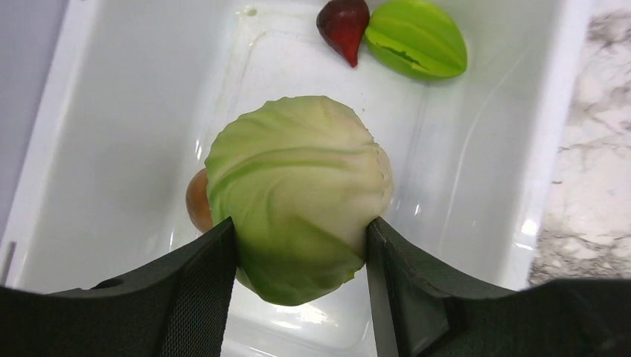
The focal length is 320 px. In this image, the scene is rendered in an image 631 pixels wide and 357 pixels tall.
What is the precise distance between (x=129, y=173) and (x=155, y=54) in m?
0.105

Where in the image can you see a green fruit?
(417, 37)

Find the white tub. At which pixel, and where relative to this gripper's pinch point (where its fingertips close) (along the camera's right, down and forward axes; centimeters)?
(111, 134), offset (-15.6, -5.7, 10.3)

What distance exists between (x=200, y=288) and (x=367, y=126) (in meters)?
0.267

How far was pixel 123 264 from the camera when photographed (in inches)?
11.84

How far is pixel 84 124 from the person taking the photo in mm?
229

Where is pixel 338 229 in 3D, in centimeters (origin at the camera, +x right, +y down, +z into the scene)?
(0.7, 1.8, 12.3)

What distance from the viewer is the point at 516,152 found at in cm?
18.5

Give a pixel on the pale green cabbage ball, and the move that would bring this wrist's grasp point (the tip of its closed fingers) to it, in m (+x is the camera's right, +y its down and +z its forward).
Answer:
(297, 193), offset (-0.001, -0.014, -0.029)

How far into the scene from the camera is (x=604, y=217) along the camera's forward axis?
0.965ft

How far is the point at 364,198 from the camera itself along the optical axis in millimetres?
125

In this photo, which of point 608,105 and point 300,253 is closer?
point 300,253

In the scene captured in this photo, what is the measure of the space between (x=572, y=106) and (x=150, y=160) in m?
0.403

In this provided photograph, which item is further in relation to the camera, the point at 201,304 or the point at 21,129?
the point at 21,129

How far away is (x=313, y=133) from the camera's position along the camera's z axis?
0.422 feet

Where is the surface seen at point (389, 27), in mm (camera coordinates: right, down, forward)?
(63, -138, 285)

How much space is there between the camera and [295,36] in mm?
345

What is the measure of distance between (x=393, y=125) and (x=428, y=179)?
0.064 metres

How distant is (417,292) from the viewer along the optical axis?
0.228 feet

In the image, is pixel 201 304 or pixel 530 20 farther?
pixel 530 20
